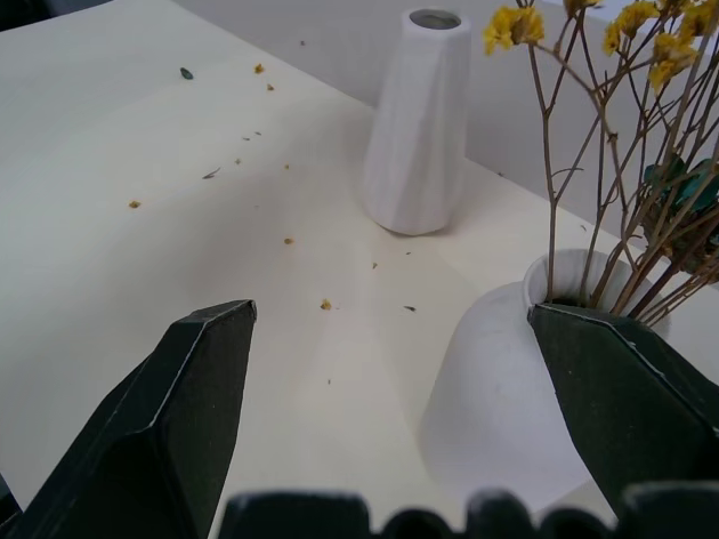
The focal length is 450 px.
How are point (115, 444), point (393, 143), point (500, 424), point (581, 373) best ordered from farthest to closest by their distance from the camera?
1. point (393, 143)
2. point (500, 424)
3. point (581, 373)
4. point (115, 444)

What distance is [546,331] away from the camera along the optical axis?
0.329 ft

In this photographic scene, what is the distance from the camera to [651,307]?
0.503 ft

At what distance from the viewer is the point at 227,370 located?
0.083 meters

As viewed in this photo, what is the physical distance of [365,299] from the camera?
12.62 inches

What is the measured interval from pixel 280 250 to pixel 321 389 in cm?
11.9

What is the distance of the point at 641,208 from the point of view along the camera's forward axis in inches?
5.38

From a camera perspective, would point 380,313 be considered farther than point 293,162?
No

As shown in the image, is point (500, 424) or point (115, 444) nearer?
point (115, 444)

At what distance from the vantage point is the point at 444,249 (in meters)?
0.359

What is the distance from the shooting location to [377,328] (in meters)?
0.305

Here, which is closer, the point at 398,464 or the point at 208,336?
the point at 208,336

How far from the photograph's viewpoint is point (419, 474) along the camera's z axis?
0.243 meters

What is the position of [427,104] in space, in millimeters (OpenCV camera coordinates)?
(43, -104, 286)

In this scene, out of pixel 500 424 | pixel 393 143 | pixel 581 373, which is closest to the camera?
pixel 581 373

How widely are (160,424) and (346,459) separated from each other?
0.676ft

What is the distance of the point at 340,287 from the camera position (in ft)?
1.069

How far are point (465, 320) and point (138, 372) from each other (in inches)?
5.87

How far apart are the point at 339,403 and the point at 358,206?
0.579 feet

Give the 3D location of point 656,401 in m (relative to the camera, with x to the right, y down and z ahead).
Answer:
(0.043, 0.019, 0.065)

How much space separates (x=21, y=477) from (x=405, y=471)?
0.658 ft

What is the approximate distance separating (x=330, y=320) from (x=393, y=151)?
0.410ft

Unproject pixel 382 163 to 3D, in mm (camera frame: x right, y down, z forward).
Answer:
(17, -77, 328)
